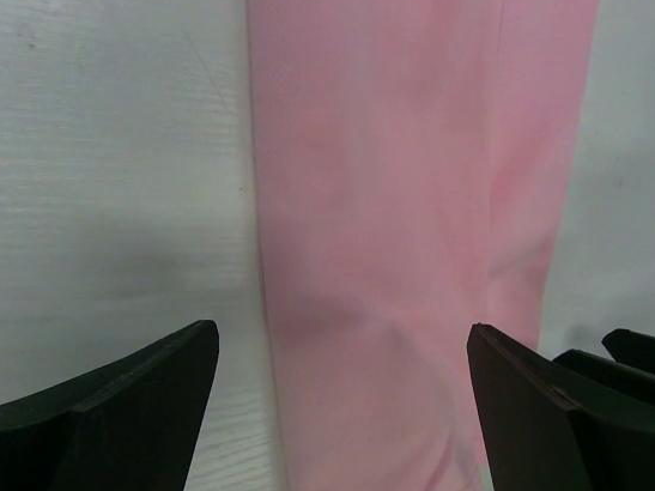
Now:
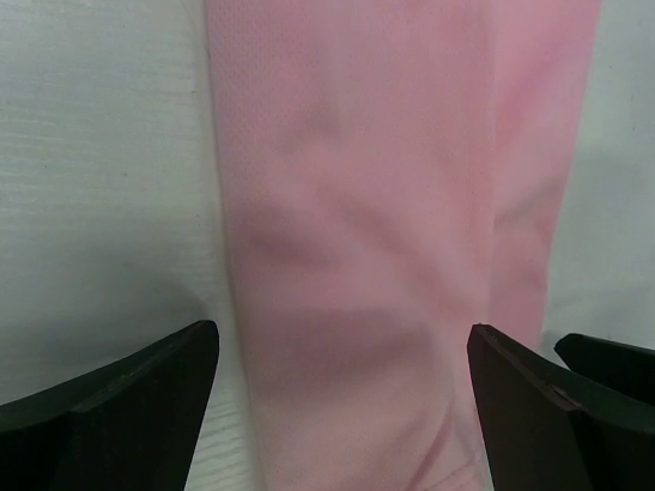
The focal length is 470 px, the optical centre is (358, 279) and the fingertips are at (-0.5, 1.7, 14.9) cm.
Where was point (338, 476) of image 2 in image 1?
out of view
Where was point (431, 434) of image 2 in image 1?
[435, 458]
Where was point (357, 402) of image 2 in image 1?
[370, 434]
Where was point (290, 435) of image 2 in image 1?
[313, 461]
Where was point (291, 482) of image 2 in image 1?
out of view
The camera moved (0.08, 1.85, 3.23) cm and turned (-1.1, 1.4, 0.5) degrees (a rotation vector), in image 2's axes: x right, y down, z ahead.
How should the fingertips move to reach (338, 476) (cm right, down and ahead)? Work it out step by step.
In image 1: out of view, so can't triangulate
Estimated depth ~ 17.9 cm
Right of the camera = (x - centre x) * depth / focal length = (338 - 358) * 17.9 / 470 = -0.8 cm
Down from the camera = (y - centre y) * depth / focal length = (476 - 279) * 17.9 / 470 = 7.5 cm
Offset = (right, down, depth) - fingertips = (-0.8, 7.5, 17.9) - (-0.5, 1.7, 14.9) = (-0.3, 5.8, 3.0) cm
Between the fingers? no
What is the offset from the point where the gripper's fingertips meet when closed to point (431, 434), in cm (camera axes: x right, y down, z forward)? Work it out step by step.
In image 1: (435, 458)
Lens distortion: small, but the parallax is too slight for a reliable depth
Estimated depth ~ 19.8 cm
Right of the camera = (x - centre x) * depth / focal length = (431 - 358) * 19.8 / 470 = 3.1 cm
Down from the camera = (y - centre y) * depth / focal length = (434 - 279) * 19.8 / 470 = 6.5 cm
Offset = (right, down, depth) - fingertips = (3.1, 6.5, 19.8) - (-0.5, 1.7, 14.9) = (3.6, 4.8, 4.9) cm
Between the fingers? no
